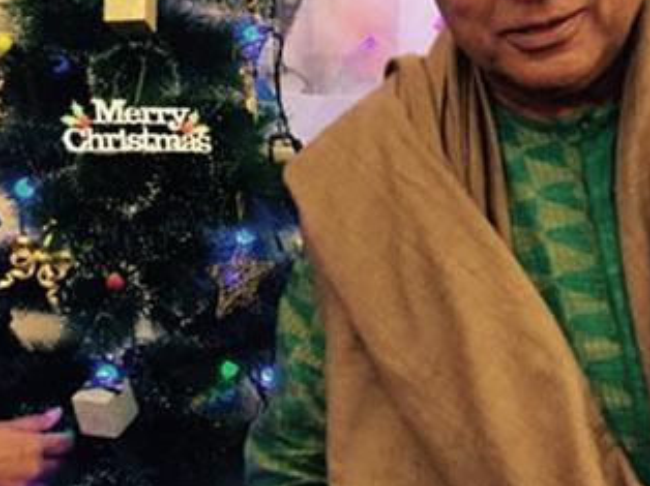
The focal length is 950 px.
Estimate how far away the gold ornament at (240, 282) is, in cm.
131.1
